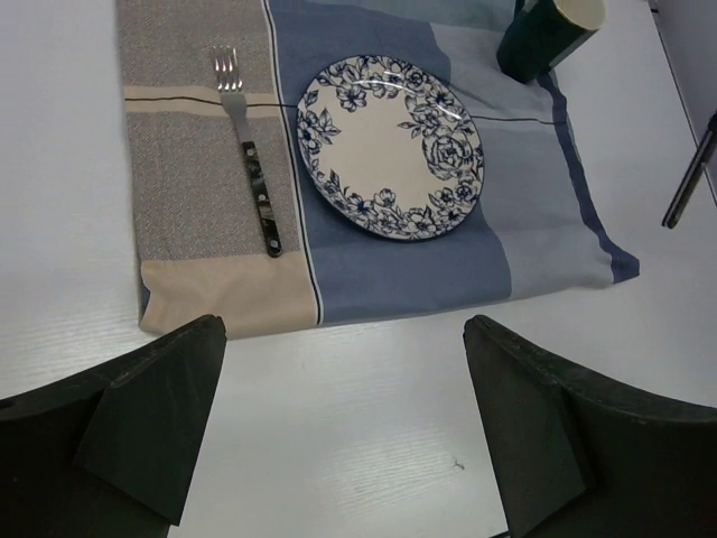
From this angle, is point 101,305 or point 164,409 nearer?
point 164,409

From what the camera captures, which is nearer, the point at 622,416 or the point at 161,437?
the point at 622,416

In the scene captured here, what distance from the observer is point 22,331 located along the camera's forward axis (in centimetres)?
33.1

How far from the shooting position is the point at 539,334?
0.49 meters

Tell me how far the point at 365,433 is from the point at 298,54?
39.1cm

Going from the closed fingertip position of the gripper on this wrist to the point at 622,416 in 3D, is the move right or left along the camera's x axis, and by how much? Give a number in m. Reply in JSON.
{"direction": "right", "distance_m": 0.044}

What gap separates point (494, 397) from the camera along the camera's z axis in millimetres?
121

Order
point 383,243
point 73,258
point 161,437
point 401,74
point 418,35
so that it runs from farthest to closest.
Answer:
point 418,35
point 401,74
point 383,243
point 73,258
point 161,437

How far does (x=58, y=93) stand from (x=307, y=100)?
221mm

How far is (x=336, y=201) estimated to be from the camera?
1.396 ft

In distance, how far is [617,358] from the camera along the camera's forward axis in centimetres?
52.5

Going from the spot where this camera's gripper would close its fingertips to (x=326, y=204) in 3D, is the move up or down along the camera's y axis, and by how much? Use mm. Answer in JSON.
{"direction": "up", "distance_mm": 86}

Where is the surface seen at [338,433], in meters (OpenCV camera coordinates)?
(-0.021, 0.142, 0.393)

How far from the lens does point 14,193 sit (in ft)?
1.15

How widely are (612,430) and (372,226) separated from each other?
1.229 ft

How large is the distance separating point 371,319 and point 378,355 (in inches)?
1.38

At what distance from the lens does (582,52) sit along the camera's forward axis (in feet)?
2.10

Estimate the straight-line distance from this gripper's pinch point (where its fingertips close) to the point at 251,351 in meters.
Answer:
0.26

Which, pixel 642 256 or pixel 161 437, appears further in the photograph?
pixel 642 256

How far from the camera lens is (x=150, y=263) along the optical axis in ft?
1.20

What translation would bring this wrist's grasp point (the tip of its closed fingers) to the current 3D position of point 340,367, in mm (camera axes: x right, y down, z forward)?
(-14, 69, 258)

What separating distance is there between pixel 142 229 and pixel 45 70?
0.551ft

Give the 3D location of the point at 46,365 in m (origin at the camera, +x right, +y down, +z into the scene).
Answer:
(-0.241, 0.069, 0.331)

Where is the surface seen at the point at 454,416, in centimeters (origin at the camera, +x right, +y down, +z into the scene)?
(9.2, 14.0, 43.5)

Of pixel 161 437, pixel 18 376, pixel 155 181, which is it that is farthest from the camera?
pixel 155 181

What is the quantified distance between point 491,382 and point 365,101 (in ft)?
1.38

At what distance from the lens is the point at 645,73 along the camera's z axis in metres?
0.68
